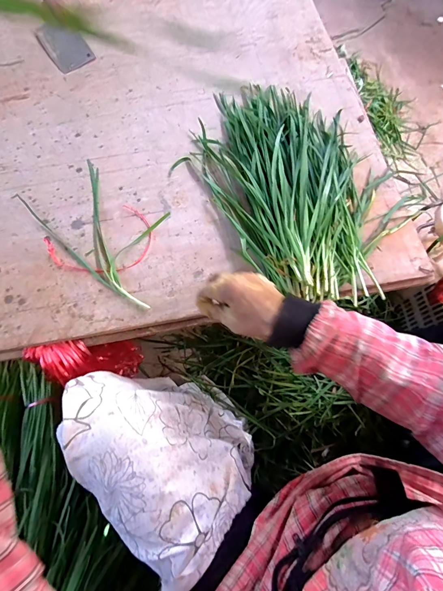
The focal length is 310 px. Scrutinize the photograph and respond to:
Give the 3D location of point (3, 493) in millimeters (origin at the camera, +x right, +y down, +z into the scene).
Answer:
(-143, 130, 201)

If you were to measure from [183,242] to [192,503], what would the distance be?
1.230 ft

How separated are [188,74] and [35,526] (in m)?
0.88

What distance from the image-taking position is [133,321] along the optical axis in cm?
47.6

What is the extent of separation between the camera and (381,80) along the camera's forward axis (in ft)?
3.87

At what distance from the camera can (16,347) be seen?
18.53 inches

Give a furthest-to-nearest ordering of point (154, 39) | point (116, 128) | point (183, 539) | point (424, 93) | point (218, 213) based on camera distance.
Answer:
point (424, 93)
point (154, 39)
point (116, 128)
point (218, 213)
point (183, 539)

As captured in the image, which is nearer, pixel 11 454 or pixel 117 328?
pixel 117 328

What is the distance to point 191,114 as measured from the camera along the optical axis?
24.62 inches

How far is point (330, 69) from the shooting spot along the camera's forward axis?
2.106 ft

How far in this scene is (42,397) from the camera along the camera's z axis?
22.47 inches

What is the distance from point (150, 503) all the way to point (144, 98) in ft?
2.38

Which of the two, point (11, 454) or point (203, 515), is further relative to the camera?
point (11, 454)

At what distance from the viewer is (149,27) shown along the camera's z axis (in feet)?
2.41

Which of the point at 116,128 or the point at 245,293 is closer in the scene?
the point at 245,293

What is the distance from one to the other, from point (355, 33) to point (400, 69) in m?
0.24

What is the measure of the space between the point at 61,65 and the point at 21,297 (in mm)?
554

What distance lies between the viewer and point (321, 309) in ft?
1.08

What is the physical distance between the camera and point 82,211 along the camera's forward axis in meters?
0.55

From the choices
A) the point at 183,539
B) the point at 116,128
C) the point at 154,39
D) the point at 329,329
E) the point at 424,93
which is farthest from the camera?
the point at 424,93

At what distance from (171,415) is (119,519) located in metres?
0.13

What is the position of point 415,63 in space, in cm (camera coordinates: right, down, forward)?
(78.3, -93.4, 123.6)

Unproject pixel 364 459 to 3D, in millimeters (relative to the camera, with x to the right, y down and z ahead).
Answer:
(209, 238, 446)
